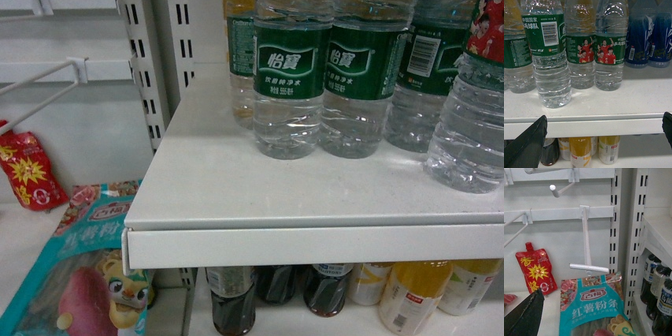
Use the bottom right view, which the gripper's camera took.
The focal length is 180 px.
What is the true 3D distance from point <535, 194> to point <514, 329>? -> 0.443m.
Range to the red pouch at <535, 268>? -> 0.559m.
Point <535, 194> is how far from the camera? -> 0.465m.
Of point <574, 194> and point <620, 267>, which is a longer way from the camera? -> Point <620, 267>.
